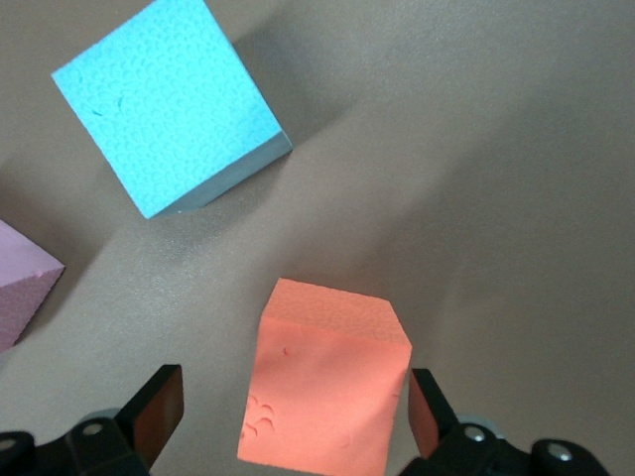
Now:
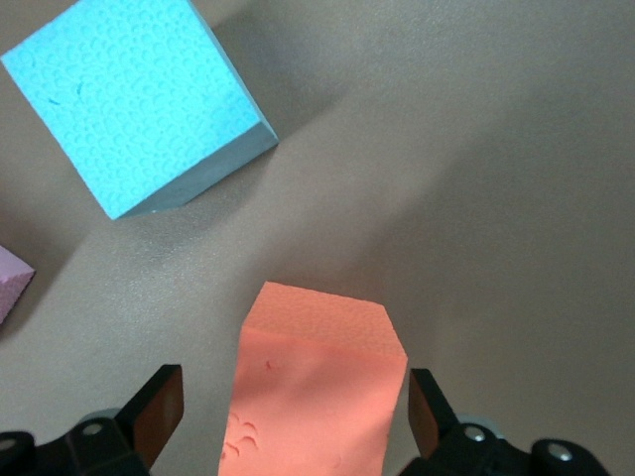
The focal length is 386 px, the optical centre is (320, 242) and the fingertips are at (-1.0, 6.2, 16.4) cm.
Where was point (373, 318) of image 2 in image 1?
[380, 312]
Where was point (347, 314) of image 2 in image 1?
[356, 308]
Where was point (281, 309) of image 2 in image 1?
[295, 303]
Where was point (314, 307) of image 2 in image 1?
[325, 301]
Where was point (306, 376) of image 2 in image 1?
[319, 362]
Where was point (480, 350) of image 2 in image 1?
[480, 344]
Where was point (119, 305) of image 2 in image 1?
[142, 300]
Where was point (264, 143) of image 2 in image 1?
[280, 149]
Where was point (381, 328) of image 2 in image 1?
[387, 321]
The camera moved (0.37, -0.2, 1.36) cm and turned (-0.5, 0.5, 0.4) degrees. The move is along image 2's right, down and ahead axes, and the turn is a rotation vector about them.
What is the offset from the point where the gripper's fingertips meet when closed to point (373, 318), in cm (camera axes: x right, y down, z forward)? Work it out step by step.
In image 1: (380, 312)
Lens distortion: small
Without the rotation = (380, 312) rotated by (0.5, -0.5, -0.4) degrees = (377, 308)
Disparity in y = 308 - 318 = -10 px
Pixels from centre = 308 - 242 = 66 px
Depth = (focal length * move down - pixels from centre * move ahead) / disparity = (386 * (-0.2) - 66 * 1.36) / (-10) = (-77.2 - 89.76) / (-10) = -166.96 / (-10) = 16.7 cm
Right of the camera = (x - centre x) * depth / focal length = (373 - 320) * 16.7 / 386 = 2.3 cm
Down from the camera = (y - centre y) * depth / focal length = (318 - 242) * 16.7 / 386 = 3.3 cm
Offset = (right, down, depth) - fingertips = (2.3, 3.3, 16.7) - (-1.0, 6.2, 16.4) = (3.3, -2.9, 0.3) cm
Between the fingers? no
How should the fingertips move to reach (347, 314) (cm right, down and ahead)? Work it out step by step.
In image 1: (356, 308)
Lens distortion: small
Without the rotation = (356, 308) rotated by (0.5, -0.5, -0.4) degrees = (353, 304)
Disparity in y = 304 - 314 = -10 px
Pixels from centre = 304 - 242 = 62 px
Depth = (focal length * move down - pixels from centre * move ahead) / disparity = (386 * (-0.2) - 62 * 1.36) / (-10) = (-77.2 - 84.32) / (-10) = -161.52 / (-10) = 16.2 cm
Right of the camera = (x - centre x) * depth / focal length = (347 - 320) * 16.2 / 386 = 1.1 cm
Down from the camera = (y - centre y) * depth / focal length = (314 - 242) * 16.2 / 386 = 3.0 cm
Offset = (right, down, depth) - fingertips = (1.1, 3.0, 16.2) - (-1.0, 6.2, 16.4) = (2.1, -3.2, -0.2) cm
Between the fingers? no
